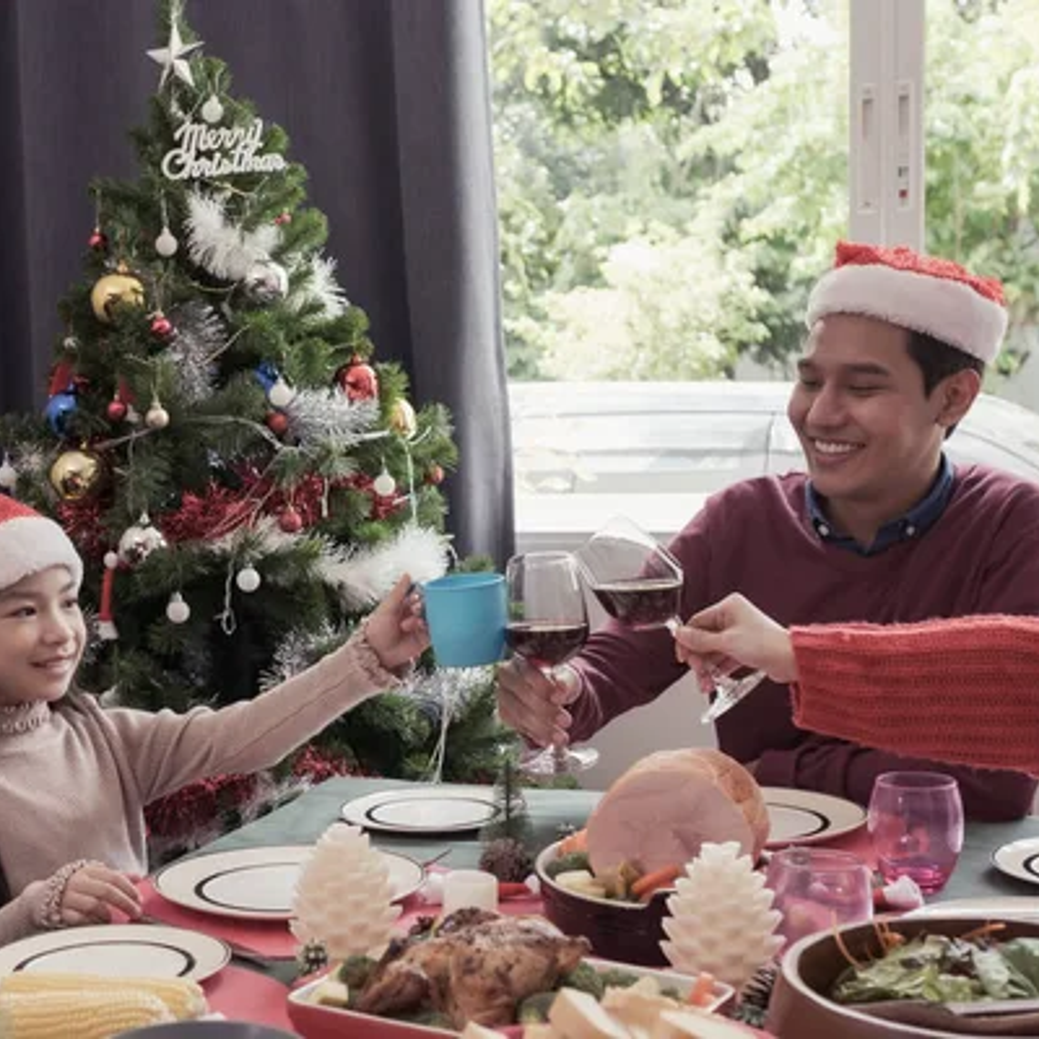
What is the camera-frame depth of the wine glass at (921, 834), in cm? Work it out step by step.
Edge pixels: (925, 771), (925, 896)
True size across the line of sight ~ 10.9 cm
Size in the image = 896 - 771 = 125 px
Focal length ~ 1720 px
Distance = focal length * true size / size in the image = 1720 * 10.9 / 125 = 150.0 cm
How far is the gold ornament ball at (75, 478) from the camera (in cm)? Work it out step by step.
Edge pixels: (48, 475), (101, 475)
True size across the line of sight ~ 8.4 cm
Size in the image = 101 - 48 = 53 px
Distance = focal length * true size / size in the image = 1720 * 8.4 / 53 = 272.6 cm
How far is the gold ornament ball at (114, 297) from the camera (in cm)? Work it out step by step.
Edge pixels: (90, 297), (144, 297)
True size across the line of sight ~ 8.8 cm
Size in the image = 144 - 90 = 54 px
Distance = focal length * true size / size in the image = 1720 * 8.8 / 54 = 280.3 cm
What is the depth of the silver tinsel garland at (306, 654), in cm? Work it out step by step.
Edge pixels: (260, 685), (352, 627)
True size across the line of sight ~ 17.4 cm
Size in the image = sqrt((352 - 260)**2 + (685 - 627)**2) = 109 px
Distance = focal length * true size / size in the image = 1720 * 17.4 / 109 = 274.6 cm
